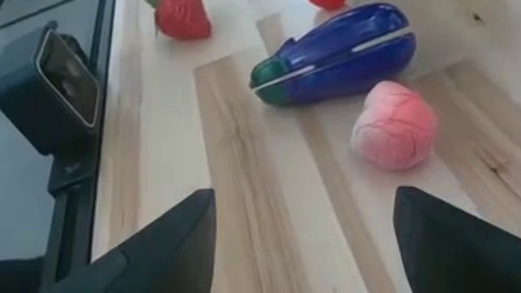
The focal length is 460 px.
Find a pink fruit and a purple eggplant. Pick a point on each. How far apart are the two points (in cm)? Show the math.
Pink fruit: pixel (395, 126), depth ≈ 15.6 cm
Purple eggplant: pixel (335, 53), depth ≈ 19.1 cm
Gap across the image ≈ 3.4 cm
Depth gap = 19.1 - 15.6 = 3.5 cm
Distance = √(gap across the image² + depth gap²) = √(3.4² + 3.5²) = 4.9 cm
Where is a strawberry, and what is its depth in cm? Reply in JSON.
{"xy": [181, 11], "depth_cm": 27.3}
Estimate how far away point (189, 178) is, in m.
0.198
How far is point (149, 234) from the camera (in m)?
0.079
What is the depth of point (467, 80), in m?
0.192
